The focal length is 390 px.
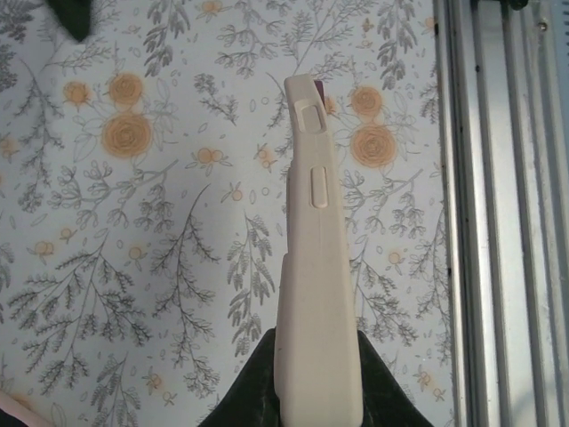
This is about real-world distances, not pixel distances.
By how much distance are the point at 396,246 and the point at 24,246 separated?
28.8 centimetres

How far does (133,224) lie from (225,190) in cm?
7.5

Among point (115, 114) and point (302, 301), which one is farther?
point (115, 114)

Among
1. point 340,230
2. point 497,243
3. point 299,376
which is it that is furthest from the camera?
point 497,243

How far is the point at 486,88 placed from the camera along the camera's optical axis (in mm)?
334

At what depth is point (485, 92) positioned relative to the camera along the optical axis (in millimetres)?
334

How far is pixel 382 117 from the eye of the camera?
0.329 meters

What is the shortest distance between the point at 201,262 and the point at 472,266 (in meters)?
0.219

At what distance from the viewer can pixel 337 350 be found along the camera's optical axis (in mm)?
70

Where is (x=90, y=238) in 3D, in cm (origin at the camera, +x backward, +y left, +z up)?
(-30.3, 14.9, -1.9)

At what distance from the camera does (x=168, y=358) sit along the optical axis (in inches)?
11.38

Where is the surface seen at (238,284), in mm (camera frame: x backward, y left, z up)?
(-300, 35, -54)

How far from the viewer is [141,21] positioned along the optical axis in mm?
338

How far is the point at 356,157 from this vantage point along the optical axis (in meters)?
0.322

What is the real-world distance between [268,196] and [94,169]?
13.9cm

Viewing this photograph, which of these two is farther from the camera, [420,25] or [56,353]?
[420,25]

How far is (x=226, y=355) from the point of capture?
291 millimetres

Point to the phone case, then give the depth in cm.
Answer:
[316,267], 8.1 cm
